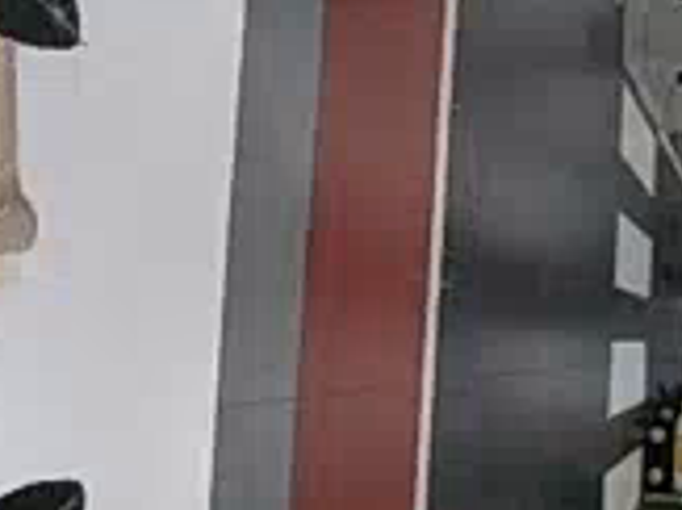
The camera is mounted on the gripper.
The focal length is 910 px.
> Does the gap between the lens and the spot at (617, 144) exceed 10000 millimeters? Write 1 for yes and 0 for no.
0
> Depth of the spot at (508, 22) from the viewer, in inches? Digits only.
147.5
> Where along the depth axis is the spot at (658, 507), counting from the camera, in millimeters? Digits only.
7852
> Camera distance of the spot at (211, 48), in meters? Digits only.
0.411
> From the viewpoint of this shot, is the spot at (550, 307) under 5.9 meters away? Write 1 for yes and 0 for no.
1
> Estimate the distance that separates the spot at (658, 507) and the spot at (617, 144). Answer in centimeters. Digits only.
354.5
